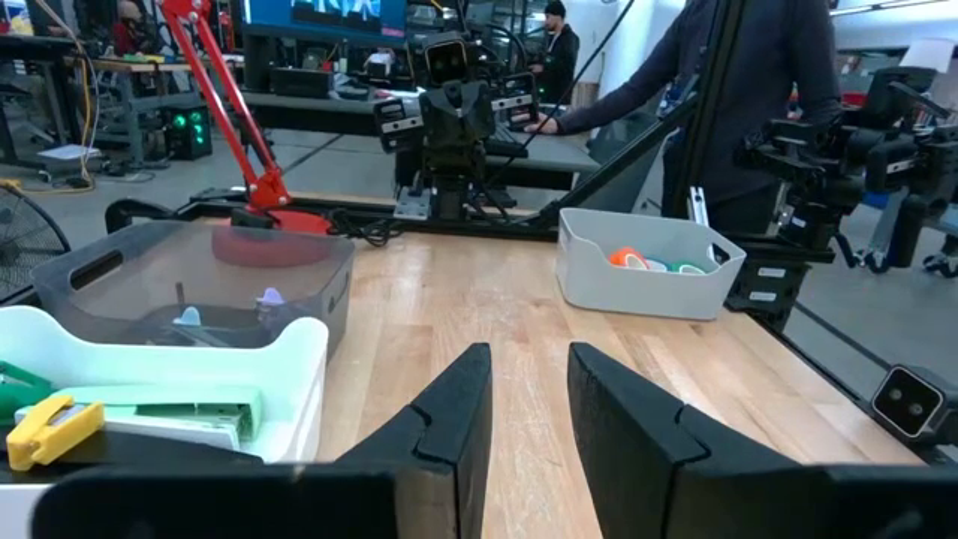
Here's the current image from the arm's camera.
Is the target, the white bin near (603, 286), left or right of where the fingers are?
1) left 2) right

2

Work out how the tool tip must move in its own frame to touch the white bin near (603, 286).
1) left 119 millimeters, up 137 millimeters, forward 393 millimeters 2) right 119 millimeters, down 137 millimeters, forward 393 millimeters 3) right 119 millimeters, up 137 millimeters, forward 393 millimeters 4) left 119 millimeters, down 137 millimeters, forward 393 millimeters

2

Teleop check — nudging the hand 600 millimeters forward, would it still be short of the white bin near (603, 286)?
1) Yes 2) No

2

